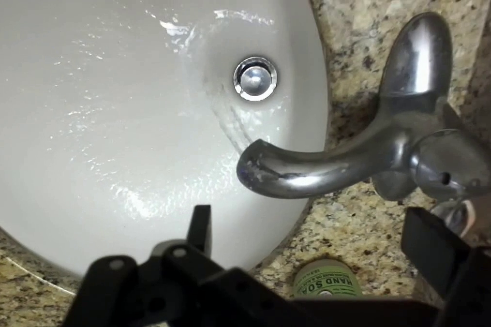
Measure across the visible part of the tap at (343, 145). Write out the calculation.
Actual span ≈ 15.9 cm
Endpoints: (243, 184), (449, 105)
Span in pixels = √((449 - 243)² + (184 - 105)²) = 221 px
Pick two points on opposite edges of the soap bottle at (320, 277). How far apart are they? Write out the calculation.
Actual span ≈ 6.3 cm
Endpoints: (294, 277), (356, 277)
Span in pixels = 356 - 294 = 62 px
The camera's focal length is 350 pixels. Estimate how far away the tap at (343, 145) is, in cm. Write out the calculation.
Distance = focal length · actual span / span in pixels = 350 · 15.9 / 221 = 25.2 cm
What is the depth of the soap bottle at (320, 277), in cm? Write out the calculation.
Distance = focal length · actual span / span in pixels = 350 · 6.3 / 62 = 35.6 cm
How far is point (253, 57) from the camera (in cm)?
41.2
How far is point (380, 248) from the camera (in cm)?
37.8
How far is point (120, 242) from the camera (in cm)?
44.4
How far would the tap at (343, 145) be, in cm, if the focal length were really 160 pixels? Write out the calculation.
Distance = focal length · actual span / span in pixels = 160 · 15.9 / 221 = 11.5 cm
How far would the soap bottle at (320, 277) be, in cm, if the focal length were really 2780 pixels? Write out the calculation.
Distance = focal length · actual span / span in pixels = 2780 · 6.3 / 62 = 282.5 cm
